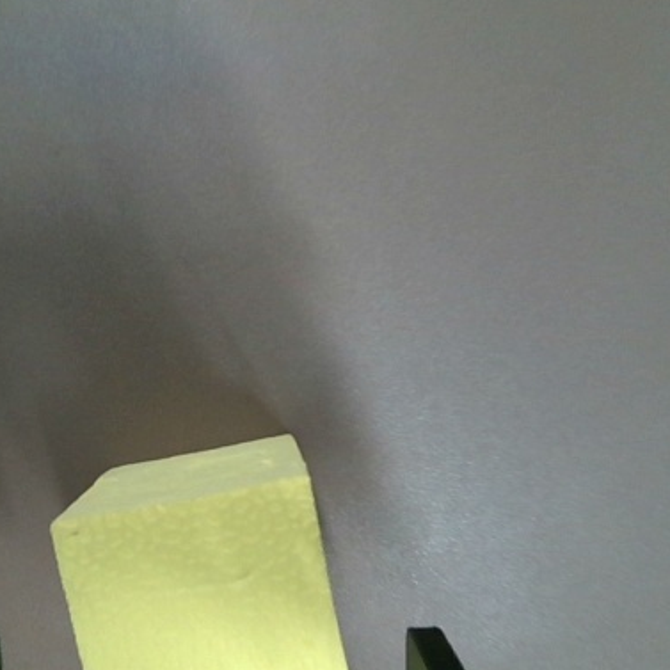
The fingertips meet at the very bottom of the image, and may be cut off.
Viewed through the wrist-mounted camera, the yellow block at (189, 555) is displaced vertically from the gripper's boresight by 26 mm up.
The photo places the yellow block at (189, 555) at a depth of 146 mm.
